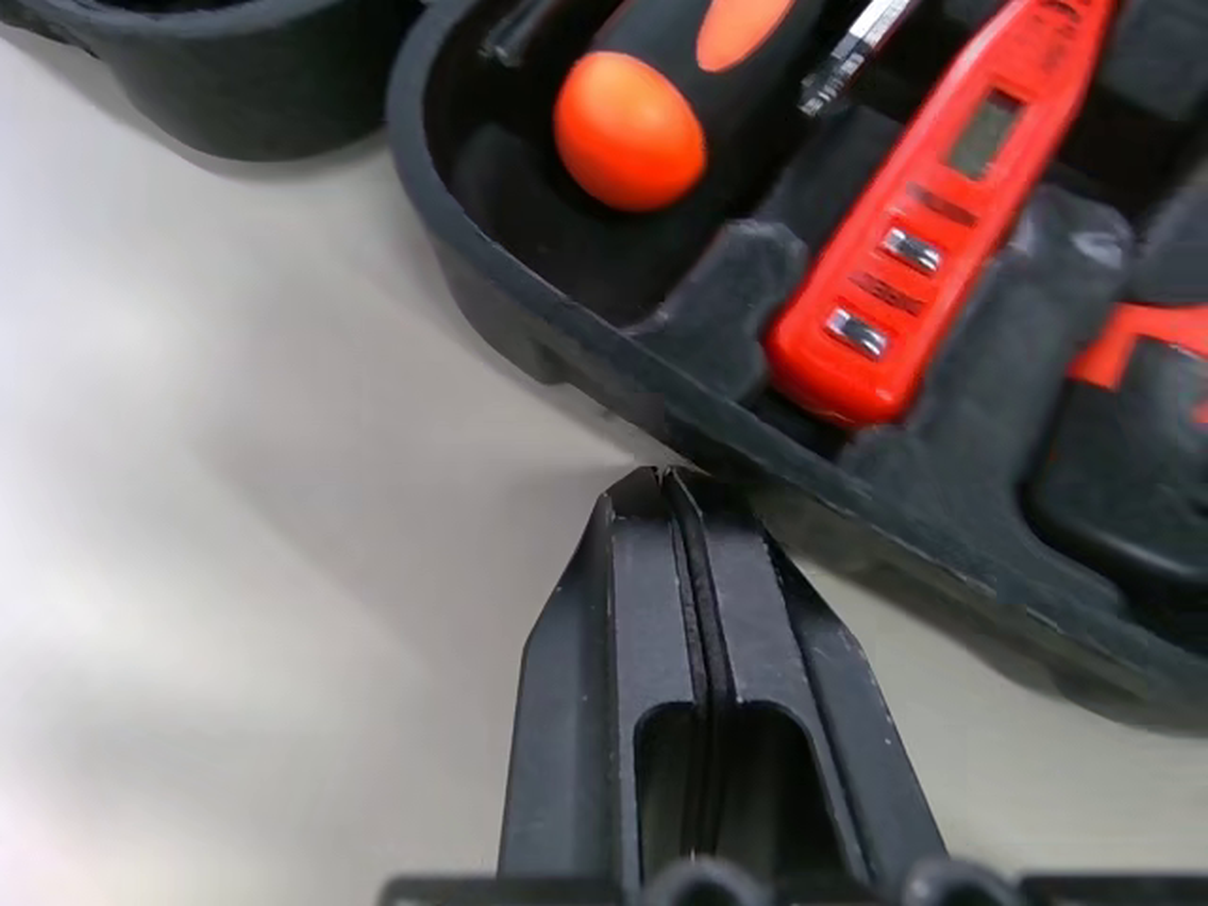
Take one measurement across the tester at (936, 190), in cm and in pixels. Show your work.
Real size ≈ 1.7 cm
Opposite edges: (885, 162), (1005, 230)
Apparent size = √((1005 - 885)² + (230 - 162)²) = 138 px
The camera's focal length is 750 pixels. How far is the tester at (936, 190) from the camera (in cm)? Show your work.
Distance from the camera = focal length · real size / apparent size = 750 · 1.7 / 138 = 9.2 cm
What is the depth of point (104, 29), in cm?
8.8
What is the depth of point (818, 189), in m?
0.107
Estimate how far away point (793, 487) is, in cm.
7.5
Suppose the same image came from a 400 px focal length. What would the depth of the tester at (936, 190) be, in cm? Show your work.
Distance from the camera = focal length · real size / apparent size = 400 · 1.7 / 138 = 4.9 cm
